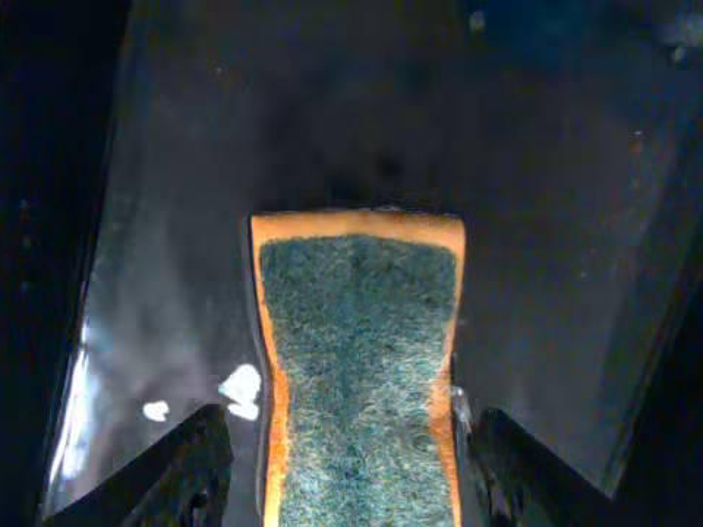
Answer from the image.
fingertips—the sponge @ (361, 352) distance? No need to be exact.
2 cm

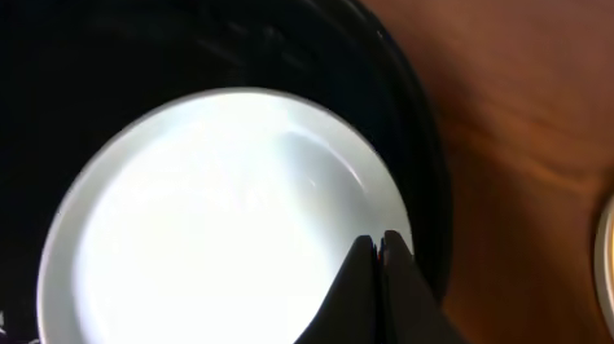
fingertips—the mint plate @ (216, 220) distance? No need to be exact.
17 cm

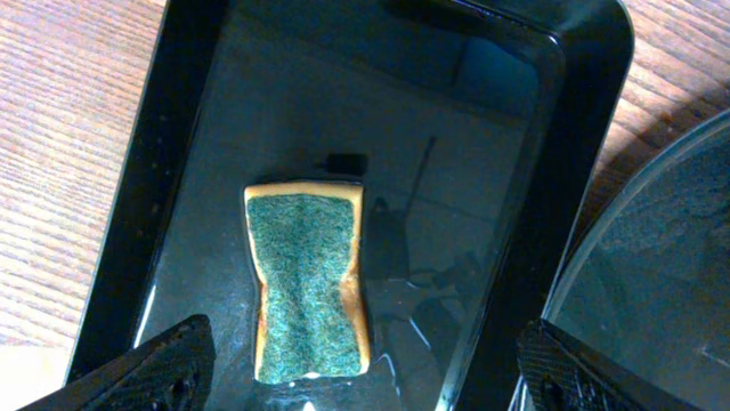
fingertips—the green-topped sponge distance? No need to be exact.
8 cm

